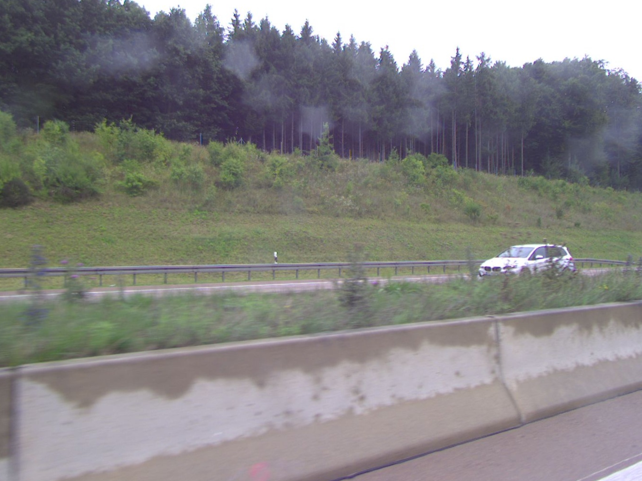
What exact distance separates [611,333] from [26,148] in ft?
113

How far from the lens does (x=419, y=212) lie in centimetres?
4477

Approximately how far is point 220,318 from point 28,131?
40181 millimetres

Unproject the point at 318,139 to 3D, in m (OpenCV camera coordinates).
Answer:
(-0.42, -12.97, 62.11)

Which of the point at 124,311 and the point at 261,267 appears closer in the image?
the point at 124,311

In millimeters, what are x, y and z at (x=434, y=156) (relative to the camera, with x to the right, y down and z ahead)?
(15082, -10815, 63439)

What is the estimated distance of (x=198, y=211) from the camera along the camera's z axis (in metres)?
32.0

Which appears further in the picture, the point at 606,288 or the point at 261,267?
the point at 261,267

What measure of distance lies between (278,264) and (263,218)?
1134 centimetres

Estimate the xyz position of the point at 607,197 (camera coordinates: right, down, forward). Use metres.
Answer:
(48.38, -7.02, 81.55)

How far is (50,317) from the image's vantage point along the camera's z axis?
10.8 feet

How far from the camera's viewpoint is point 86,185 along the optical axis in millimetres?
29807

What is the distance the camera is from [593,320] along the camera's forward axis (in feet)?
16.0

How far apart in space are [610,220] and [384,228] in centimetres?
4290

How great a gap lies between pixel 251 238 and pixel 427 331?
27.2m

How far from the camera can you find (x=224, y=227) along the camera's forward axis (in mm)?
30555

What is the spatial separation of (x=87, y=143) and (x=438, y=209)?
32.7 meters

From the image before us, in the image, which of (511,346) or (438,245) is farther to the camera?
(438,245)

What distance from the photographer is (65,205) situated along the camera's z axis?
27.7 m

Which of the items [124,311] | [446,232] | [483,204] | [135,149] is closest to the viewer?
[124,311]

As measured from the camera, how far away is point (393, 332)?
138 inches

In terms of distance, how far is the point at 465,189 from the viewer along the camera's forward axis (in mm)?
59461

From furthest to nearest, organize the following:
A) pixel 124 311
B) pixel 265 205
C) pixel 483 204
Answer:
pixel 483 204
pixel 265 205
pixel 124 311
